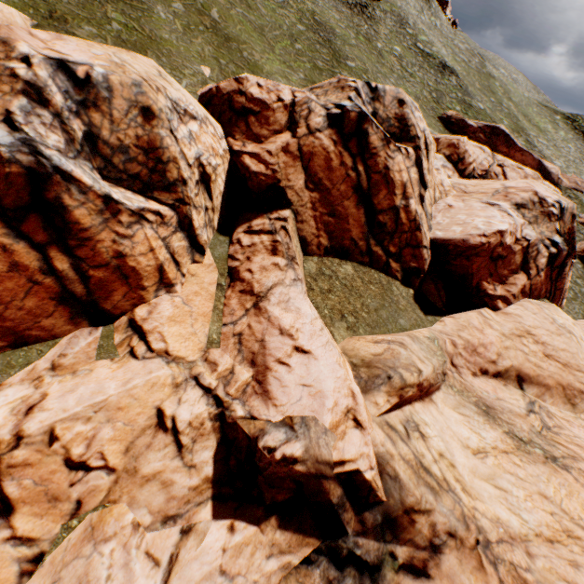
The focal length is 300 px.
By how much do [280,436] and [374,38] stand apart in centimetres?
5146

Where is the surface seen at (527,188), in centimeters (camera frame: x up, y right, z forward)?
(807, 1846, 2322)

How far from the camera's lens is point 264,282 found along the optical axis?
47.3ft

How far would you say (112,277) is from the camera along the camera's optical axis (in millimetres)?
11114

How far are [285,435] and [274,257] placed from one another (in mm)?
8304

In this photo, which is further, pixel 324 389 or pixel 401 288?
pixel 401 288

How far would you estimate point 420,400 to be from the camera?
14.0 metres

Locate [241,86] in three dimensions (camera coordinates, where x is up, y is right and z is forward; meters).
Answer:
(11.48, -2.80, 16.73)

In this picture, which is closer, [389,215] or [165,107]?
[165,107]

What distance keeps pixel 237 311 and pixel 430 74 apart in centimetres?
4825

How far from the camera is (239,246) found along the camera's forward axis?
1570 cm

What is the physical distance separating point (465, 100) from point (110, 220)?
51236 millimetres

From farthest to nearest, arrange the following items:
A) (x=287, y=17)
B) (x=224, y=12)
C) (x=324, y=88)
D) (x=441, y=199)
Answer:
(x=287, y=17), (x=224, y=12), (x=441, y=199), (x=324, y=88)

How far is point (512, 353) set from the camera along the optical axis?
1722cm

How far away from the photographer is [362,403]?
11679mm

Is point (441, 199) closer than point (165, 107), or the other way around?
point (165, 107)

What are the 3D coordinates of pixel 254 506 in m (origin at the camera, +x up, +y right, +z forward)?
(-7.04, -1.22, 9.75)

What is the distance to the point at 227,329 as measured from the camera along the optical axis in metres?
13.5

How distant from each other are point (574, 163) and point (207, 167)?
60.7 meters

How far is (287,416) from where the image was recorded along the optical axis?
10.6m

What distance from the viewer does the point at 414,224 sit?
19.0 meters

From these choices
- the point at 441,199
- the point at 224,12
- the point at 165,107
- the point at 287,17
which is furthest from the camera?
the point at 287,17

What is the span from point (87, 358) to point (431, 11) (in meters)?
74.0
